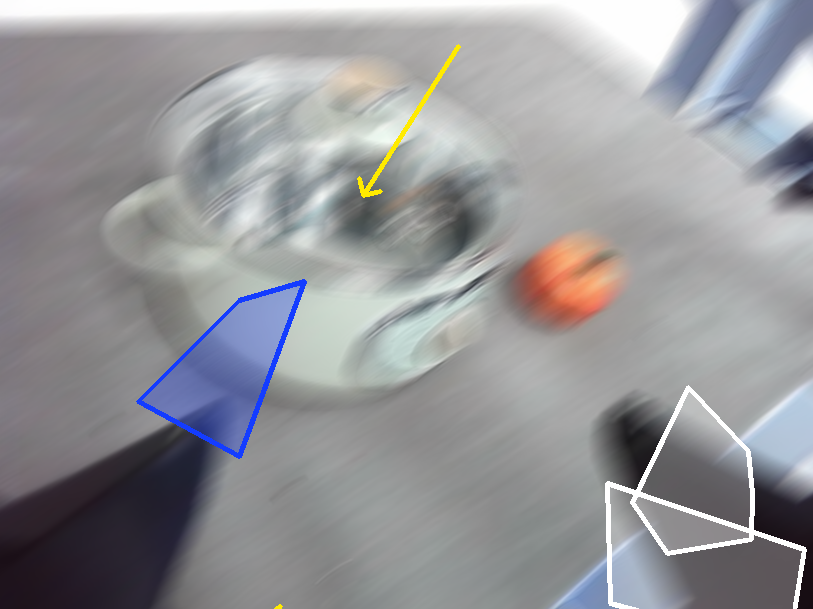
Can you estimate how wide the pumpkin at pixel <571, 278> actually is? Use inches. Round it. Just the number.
3
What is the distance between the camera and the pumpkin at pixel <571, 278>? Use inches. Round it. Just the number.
20
